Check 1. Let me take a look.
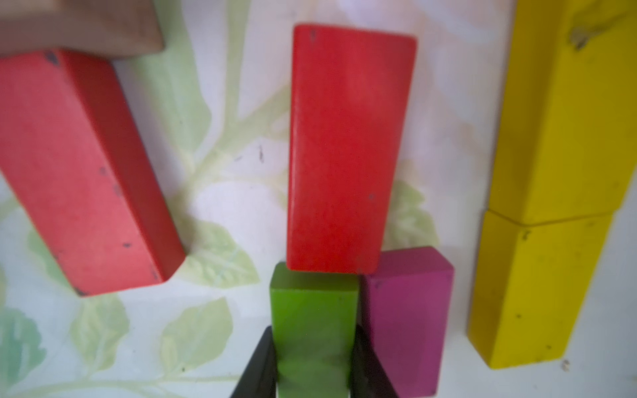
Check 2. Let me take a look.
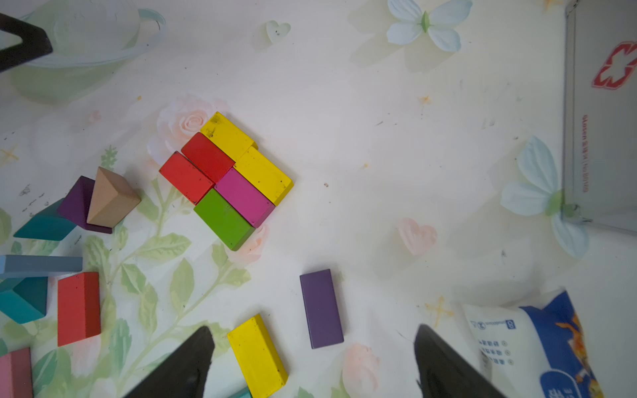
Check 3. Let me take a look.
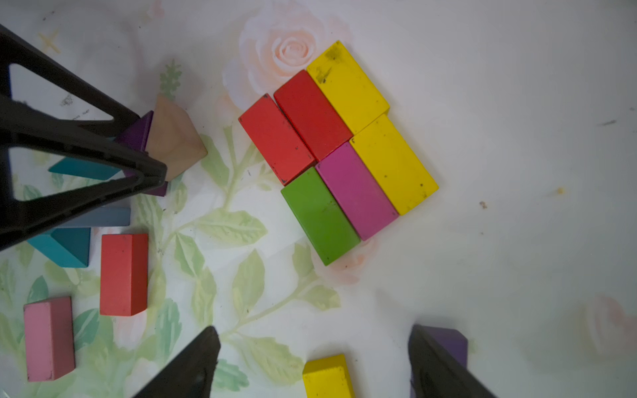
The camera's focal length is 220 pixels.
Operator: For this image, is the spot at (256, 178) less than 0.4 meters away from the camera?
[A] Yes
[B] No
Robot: A
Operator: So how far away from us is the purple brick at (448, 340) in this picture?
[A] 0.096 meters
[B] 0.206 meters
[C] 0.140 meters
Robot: C
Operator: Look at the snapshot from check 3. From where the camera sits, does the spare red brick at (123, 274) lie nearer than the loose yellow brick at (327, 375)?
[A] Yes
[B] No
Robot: B
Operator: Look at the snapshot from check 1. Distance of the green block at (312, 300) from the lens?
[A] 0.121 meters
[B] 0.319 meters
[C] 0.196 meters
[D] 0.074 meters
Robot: D
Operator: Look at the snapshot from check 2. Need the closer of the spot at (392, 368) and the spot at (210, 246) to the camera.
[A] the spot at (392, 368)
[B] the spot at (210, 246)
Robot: A
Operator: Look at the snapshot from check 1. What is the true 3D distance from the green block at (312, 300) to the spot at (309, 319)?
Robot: 0.007 meters
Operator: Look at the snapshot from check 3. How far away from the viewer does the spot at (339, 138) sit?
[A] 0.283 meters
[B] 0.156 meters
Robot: B
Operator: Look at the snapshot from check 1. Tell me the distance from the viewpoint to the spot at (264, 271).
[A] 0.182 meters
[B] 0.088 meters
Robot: B
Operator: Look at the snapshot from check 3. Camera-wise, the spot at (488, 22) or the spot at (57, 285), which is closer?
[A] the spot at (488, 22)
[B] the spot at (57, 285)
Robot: A
